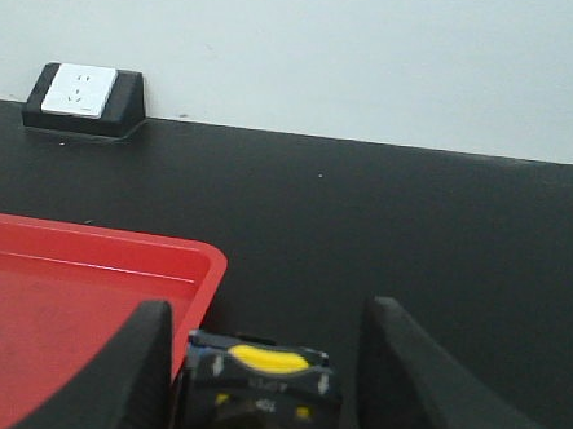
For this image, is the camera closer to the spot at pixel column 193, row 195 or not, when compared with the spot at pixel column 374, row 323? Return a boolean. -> False
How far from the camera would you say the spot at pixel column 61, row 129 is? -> About 87.8 centimetres
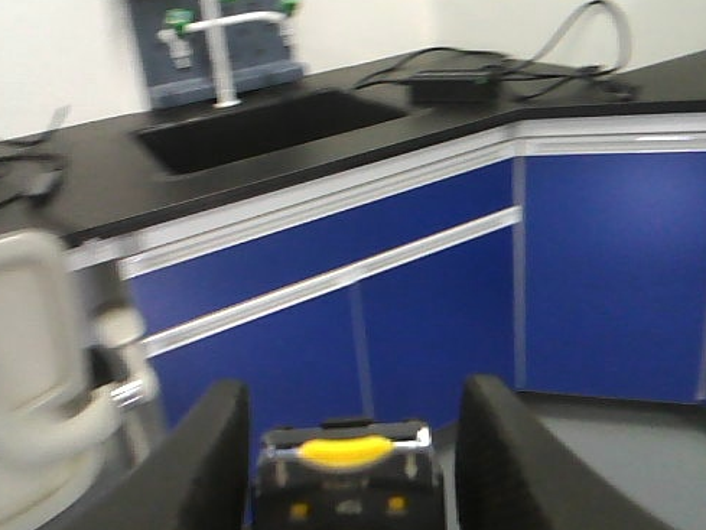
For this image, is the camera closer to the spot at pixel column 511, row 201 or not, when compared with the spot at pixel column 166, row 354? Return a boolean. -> False
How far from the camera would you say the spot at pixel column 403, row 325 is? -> About 147.3 centimetres
